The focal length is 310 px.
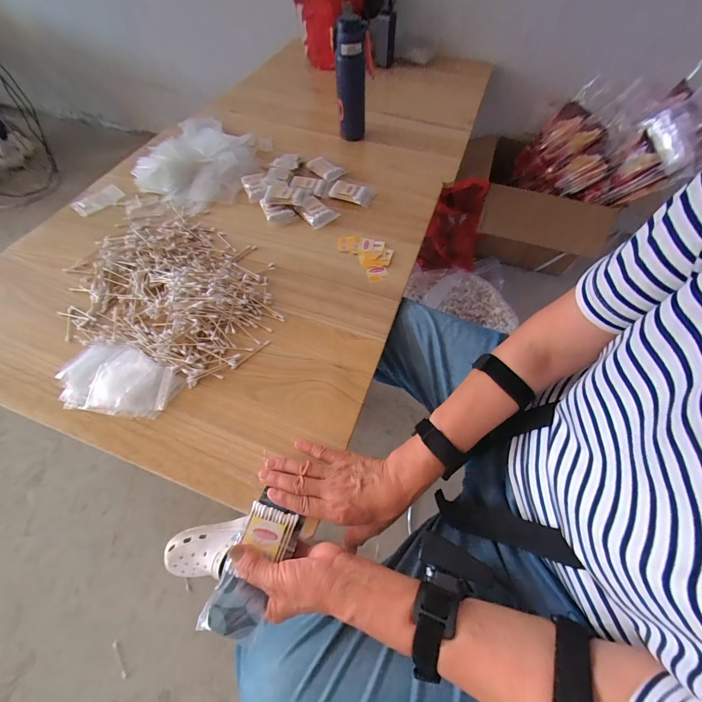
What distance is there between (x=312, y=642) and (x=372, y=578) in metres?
0.123

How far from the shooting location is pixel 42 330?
51.5 centimetres

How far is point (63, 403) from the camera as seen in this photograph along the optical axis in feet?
1.451

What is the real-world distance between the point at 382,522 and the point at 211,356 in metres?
0.340

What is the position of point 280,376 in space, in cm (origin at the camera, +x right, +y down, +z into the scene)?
(-10.8, 3.9, 47.3)

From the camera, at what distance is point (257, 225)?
64.4 cm

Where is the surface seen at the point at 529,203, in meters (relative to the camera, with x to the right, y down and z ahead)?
(0.601, -0.496, 1.040)

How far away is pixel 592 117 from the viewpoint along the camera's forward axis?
995 mm

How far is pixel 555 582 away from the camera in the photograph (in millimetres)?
292

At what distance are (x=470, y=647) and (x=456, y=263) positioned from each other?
123.6 centimetres

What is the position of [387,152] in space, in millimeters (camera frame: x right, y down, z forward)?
(92, -506, 789)

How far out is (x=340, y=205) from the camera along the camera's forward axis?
2.218 feet

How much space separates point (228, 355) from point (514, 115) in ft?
4.343

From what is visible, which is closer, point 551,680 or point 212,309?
point 551,680

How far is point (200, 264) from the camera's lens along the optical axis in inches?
22.63

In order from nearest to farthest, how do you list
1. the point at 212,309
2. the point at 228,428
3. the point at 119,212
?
1. the point at 228,428
2. the point at 212,309
3. the point at 119,212

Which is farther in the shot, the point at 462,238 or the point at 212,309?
the point at 462,238

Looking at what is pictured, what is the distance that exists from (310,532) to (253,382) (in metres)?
0.219

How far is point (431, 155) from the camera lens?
775 mm

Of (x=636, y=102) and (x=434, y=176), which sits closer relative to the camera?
(x=434, y=176)

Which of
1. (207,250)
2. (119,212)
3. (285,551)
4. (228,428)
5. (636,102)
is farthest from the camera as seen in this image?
(636,102)

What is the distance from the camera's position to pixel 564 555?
0.273 meters

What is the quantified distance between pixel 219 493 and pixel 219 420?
0.097 m
